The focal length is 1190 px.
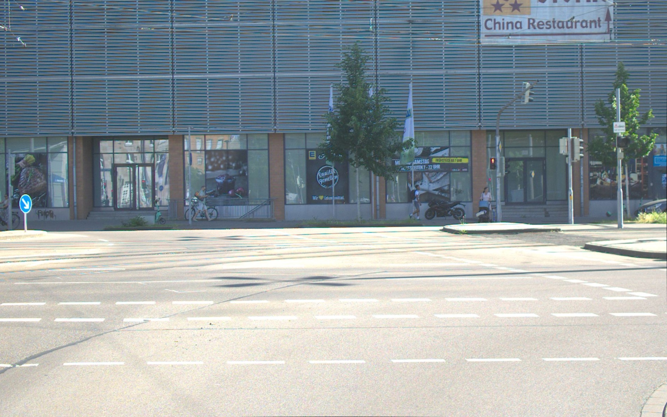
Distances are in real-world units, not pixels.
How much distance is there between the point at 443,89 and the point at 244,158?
1116cm

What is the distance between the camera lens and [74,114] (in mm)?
63096

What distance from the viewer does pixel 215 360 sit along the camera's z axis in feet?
34.1

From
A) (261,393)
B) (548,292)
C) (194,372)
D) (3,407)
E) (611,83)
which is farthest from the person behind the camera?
(611,83)

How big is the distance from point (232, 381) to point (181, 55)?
5478cm

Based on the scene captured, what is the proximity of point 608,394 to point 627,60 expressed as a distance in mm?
55453

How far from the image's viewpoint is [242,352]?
10853 millimetres

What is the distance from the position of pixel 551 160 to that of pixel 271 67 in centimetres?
1602

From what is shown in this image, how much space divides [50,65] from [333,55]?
590 inches

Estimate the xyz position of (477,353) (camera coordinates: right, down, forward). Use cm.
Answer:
(133, 135, 1082)

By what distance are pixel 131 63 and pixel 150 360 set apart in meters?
54.3

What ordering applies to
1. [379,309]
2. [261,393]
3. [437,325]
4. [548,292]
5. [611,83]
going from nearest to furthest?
[261,393], [437,325], [379,309], [548,292], [611,83]

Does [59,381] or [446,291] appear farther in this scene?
[446,291]

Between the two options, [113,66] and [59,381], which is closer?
[59,381]

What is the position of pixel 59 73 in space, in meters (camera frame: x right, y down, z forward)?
(-14.42, -6.90, 63.07)

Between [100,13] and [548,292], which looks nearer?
[548,292]

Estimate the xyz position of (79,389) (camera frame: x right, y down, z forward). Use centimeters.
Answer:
(-188, 137, 888)

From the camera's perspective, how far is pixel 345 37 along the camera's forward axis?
6258cm

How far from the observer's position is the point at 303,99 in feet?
205

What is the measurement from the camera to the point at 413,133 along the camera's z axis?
207 feet

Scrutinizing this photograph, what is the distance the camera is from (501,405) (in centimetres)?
850

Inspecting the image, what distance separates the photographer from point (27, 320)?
12929 mm

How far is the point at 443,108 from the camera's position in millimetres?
62401
